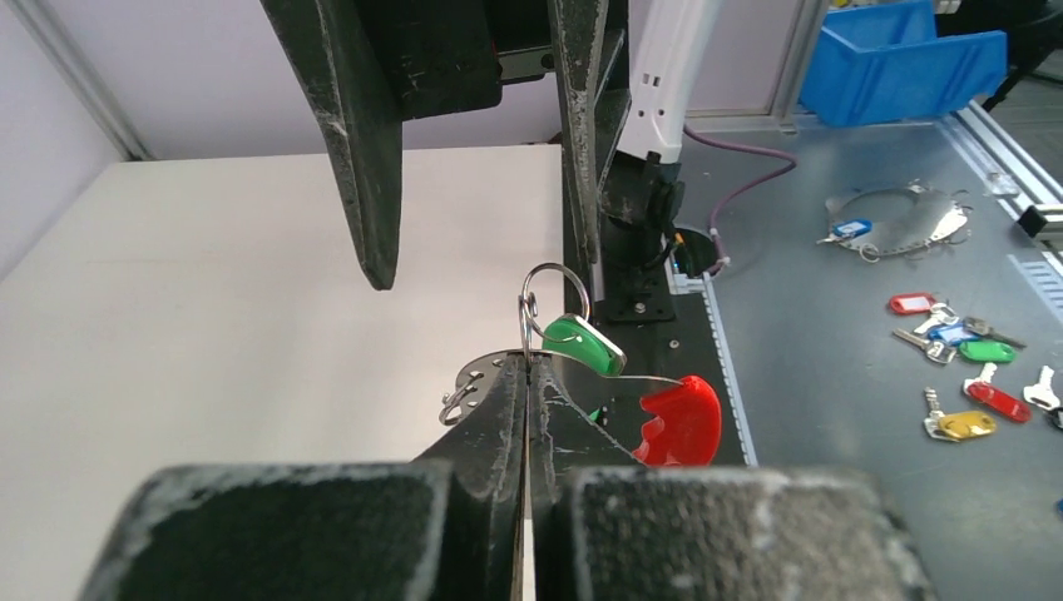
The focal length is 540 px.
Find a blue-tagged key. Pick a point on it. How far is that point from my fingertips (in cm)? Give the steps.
Where the fingertips would meet: at (528, 367), depth: about 14.9 cm
Blue-tagged key: at (954, 334), depth: about 52.8 cm
Forward = object depth - fingertip depth = 52.8 - 14.9 = 37.9 cm
Right of the fingertips: about 41.8 cm
Down from the fingertips: about 1.4 cm
Total distance = sqrt(forward^2 + right^2 + down^2) = sqrt(37.9^2 + 41.8^2 + 1.4^2) = 56.4 cm
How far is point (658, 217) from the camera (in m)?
0.52
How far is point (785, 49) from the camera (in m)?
0.74
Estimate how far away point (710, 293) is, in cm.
58.5
